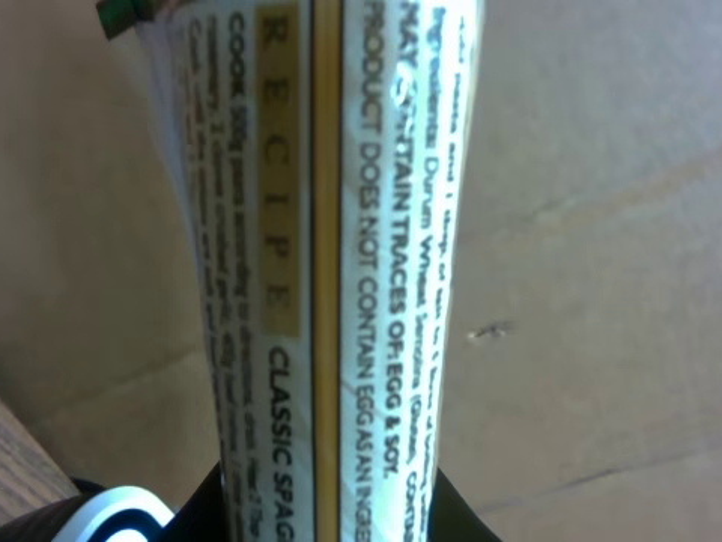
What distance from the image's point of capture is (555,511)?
0.243 meters

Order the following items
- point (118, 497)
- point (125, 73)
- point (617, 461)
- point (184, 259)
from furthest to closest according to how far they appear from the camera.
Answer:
point (617, 461) > point (184, 259) > point (125, 73) > point (118, 497)

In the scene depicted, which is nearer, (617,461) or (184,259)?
(184,259)

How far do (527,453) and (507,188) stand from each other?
12.7cm

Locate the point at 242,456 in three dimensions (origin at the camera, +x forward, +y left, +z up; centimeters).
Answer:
(6.0, 1.5, -2.3)

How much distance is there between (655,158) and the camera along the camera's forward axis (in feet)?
0.594

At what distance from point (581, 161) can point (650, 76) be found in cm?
3.5

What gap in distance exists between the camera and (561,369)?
0.215 metres

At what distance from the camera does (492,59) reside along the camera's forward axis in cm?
17.2

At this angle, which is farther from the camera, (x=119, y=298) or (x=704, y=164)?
(x=119, y=298)

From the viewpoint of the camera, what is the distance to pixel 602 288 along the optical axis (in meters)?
0.200

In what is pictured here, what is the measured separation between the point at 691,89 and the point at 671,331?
0.094 meters

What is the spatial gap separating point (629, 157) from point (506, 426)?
4.94 inches

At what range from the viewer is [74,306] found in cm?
21.7

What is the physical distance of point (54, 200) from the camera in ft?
0.655

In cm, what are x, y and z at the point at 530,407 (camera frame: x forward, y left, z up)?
(22.3, -7.5, -6.1)

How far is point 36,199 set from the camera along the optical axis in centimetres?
20.0

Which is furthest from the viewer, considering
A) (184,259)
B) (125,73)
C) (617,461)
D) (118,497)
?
(617,461)

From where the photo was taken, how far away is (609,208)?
18.9 centimetres

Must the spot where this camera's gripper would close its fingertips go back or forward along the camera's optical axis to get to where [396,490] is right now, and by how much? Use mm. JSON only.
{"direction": "back", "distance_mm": 35}

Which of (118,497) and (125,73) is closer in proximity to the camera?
(118,497)

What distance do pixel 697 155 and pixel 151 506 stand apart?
0.759 feet

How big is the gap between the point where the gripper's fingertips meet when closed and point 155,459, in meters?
0.193

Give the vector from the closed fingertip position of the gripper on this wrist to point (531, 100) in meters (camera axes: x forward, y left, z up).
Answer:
(0.081, -0.066, 0.095)

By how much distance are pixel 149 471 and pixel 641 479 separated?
242 mm

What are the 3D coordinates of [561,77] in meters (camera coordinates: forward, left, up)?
(0.173, -0.070, 0.067)

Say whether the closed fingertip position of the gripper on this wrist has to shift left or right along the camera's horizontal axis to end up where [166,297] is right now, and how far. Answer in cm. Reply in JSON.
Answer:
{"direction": "left", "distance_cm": 8.2}
